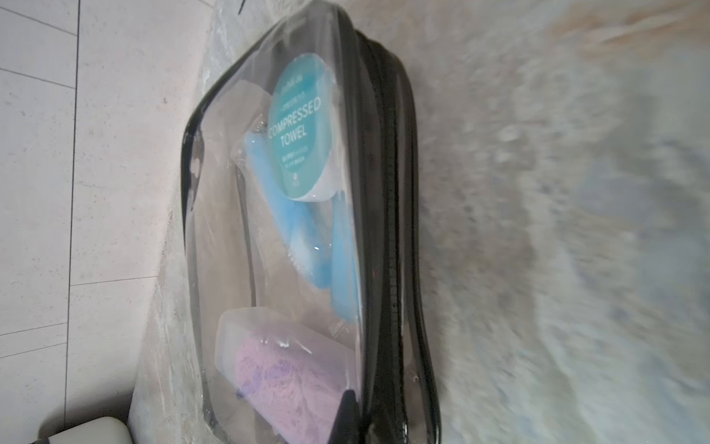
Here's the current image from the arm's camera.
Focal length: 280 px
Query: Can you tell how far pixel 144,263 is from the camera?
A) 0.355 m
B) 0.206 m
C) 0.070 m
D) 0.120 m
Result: A
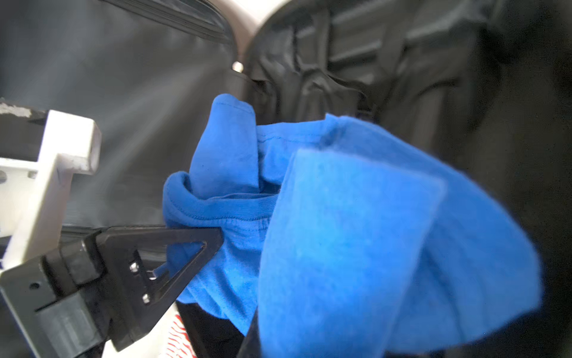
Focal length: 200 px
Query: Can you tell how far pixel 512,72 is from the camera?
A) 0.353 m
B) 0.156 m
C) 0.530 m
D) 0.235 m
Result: B
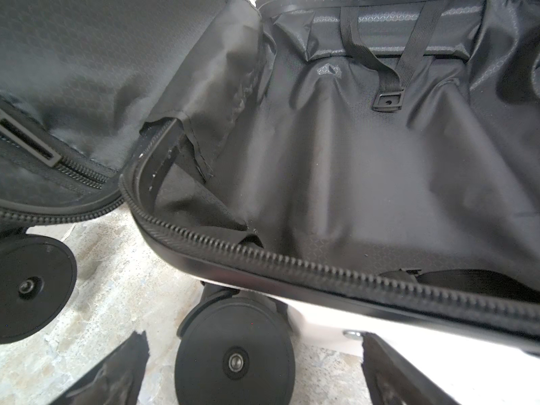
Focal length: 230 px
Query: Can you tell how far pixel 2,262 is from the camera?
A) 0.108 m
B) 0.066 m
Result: A
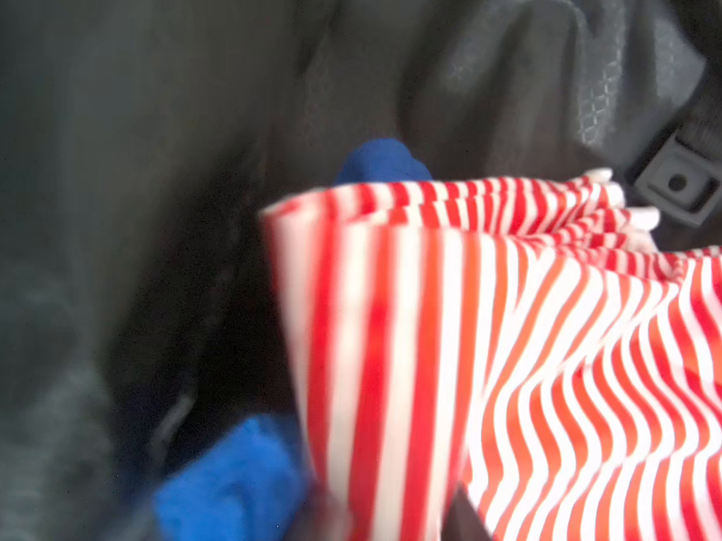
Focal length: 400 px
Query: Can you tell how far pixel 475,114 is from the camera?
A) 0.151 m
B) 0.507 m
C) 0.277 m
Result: A
